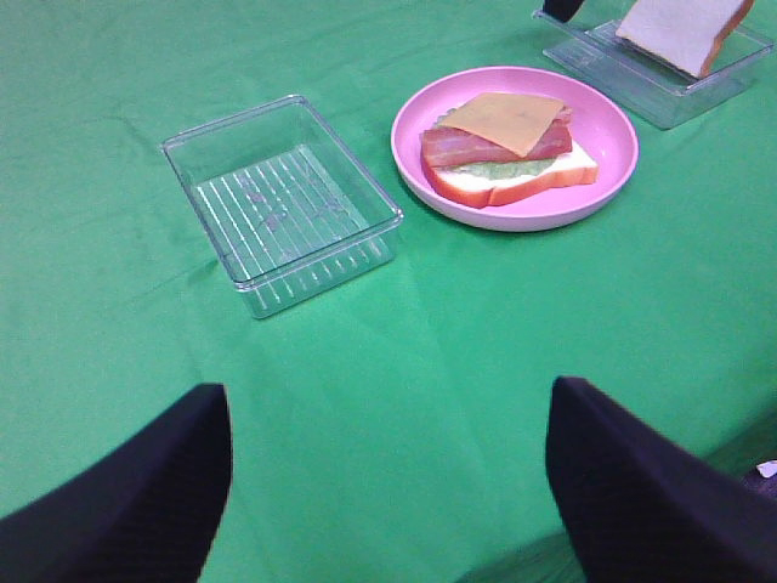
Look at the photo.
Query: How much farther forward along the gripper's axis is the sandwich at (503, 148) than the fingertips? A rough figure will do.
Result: 41 centimeters.
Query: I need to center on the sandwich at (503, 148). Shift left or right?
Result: Right.
